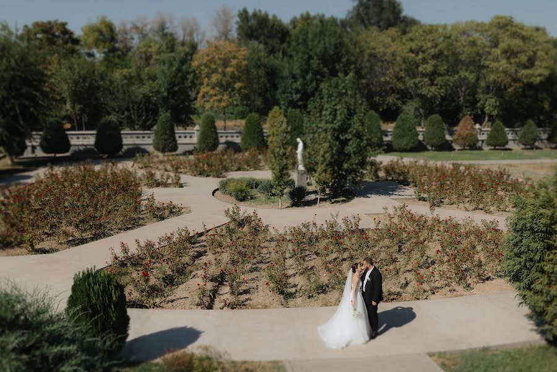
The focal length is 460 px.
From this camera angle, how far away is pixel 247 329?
774 cm

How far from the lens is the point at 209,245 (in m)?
11.4

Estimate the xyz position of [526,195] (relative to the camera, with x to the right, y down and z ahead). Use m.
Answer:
(4.48, 0.17, 8.28)

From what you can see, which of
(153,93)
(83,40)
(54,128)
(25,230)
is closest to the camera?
(25,230)

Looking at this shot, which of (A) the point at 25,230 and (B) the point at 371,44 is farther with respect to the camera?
(B) the point at 371,44

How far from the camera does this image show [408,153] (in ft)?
115

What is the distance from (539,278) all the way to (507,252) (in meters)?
0.78

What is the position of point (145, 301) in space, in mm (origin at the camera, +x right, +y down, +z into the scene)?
(-2571, 2224, 8875)

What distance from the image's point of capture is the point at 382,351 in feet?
23.4

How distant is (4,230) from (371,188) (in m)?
13.7

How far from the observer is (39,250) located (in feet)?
38.2

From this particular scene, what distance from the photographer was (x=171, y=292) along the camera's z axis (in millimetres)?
9328

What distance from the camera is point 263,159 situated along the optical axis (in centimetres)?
2686

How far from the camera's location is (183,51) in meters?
50.8

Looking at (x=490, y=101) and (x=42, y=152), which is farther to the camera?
(x=490, y=101)

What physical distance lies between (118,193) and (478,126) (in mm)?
33765

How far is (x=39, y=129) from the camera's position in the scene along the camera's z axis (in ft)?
92.9

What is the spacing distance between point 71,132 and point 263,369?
3030 cm

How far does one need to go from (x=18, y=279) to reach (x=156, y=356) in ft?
14.8

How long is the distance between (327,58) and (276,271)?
104ft

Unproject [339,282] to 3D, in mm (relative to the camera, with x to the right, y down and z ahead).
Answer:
(1274, 2012, 9578)

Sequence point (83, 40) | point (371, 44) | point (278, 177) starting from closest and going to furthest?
point (278, 177) → point (371, 44) → point (83, 40)

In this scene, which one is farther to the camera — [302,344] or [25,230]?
[25,230]
